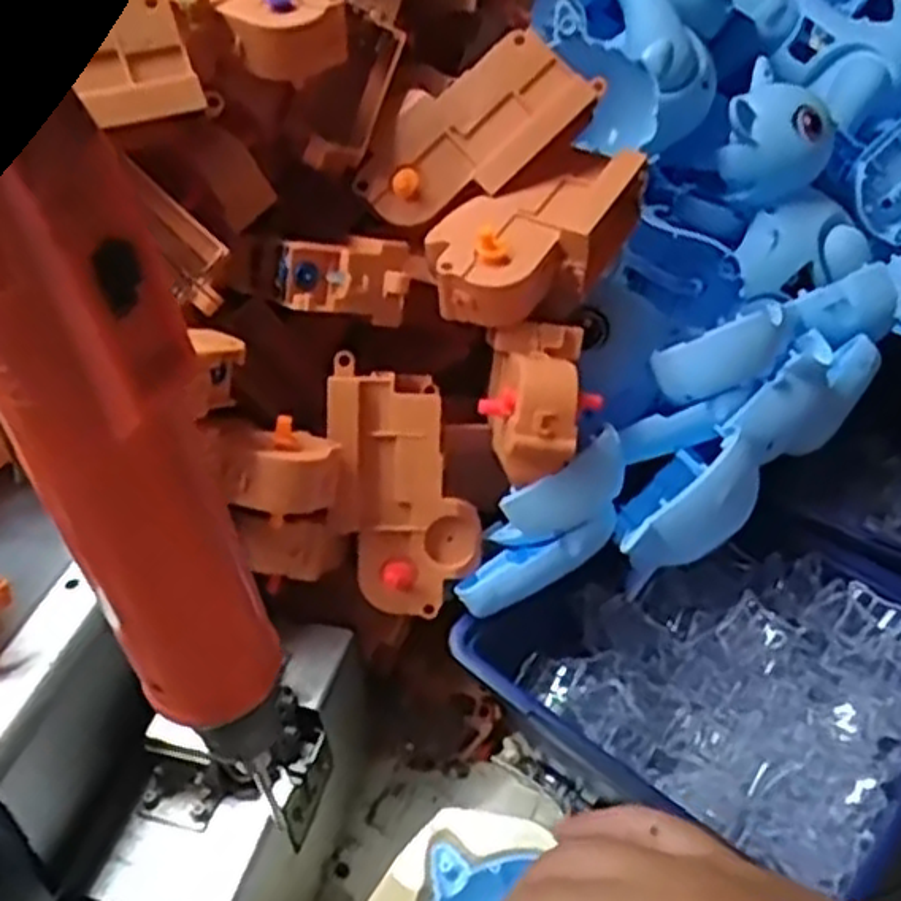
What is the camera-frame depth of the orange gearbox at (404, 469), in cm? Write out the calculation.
Edges: (347, 351), (433, 618)
True size across the line of sight ≈ 10.9 cm
Size in the image = √((433 − 347)² + (618 − 351)²) = 281 px
Focal length ≈ 960 px
Depth = focal length × true size ÷ size in the image = 960 × 10.9 ÷ 281 = 37.2 cm
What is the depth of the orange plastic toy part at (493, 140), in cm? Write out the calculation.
Edges: (376, 213), (553, 51)
True size across the line of sight ≈ 9.7 cm
Size in the image = √((553 − 376)² + (213 − 51)²) = 240 px
Depth = focal length × true size ÷ size in the image = 960 × 9.7 ÷ 240 = 38.8 cm
